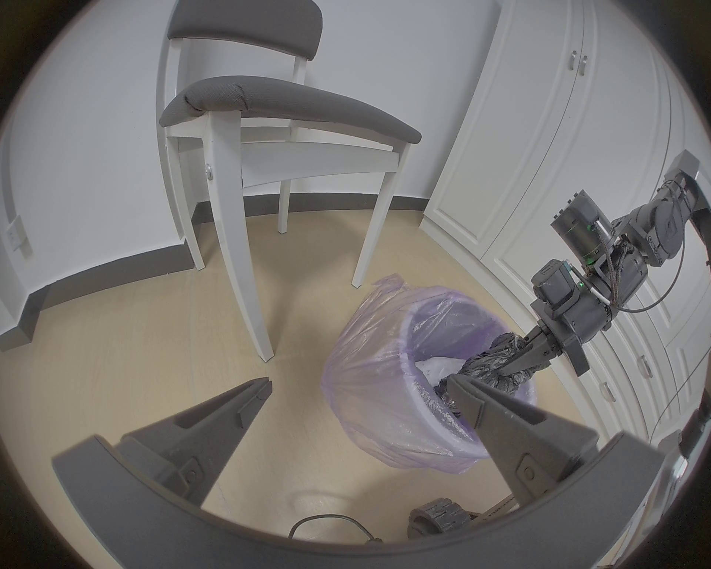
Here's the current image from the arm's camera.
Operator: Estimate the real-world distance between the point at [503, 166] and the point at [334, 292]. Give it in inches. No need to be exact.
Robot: 32 in
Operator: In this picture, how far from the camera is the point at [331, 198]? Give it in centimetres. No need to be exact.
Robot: 88 cm
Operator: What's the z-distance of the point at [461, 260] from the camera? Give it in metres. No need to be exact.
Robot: 0.86 m
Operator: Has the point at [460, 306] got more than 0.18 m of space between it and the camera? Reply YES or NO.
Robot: YES
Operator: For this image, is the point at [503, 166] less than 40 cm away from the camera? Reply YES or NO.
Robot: NO
